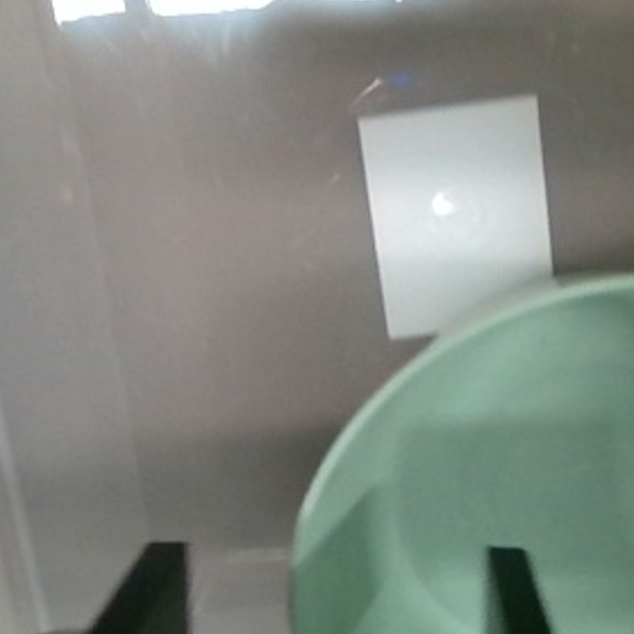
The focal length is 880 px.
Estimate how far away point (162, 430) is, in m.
0.195
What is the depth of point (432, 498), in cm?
19.7
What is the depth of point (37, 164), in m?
0.181
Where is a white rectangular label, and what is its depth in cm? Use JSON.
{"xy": [453, 217], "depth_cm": 18.1}
